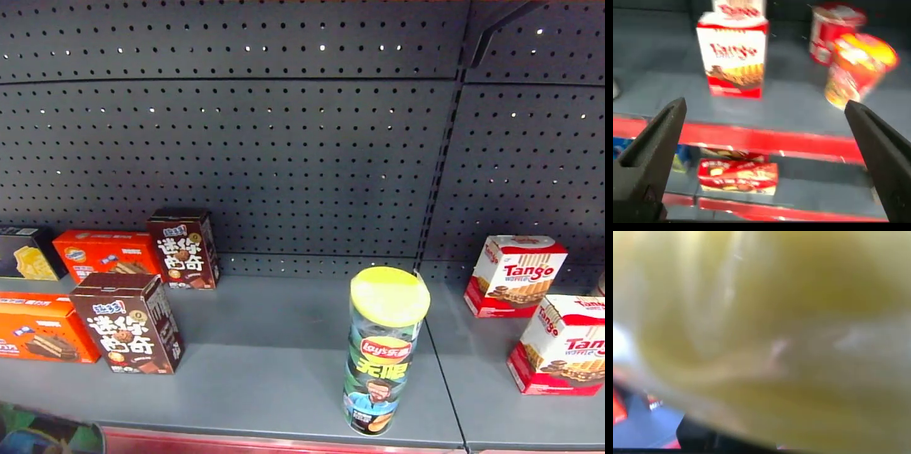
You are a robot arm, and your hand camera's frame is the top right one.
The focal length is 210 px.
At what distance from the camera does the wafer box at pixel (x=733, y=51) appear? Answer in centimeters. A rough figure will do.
33 centimeters
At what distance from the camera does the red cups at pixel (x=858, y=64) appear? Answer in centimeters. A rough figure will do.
31 centimeters
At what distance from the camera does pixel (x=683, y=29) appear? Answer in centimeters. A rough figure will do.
55 centimeters
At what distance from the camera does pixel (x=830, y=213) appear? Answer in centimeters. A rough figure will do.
67 centimeters
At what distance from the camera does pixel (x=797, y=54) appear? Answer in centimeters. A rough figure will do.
51 centimeters
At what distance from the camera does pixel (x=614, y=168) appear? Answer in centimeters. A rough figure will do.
7 centimeters
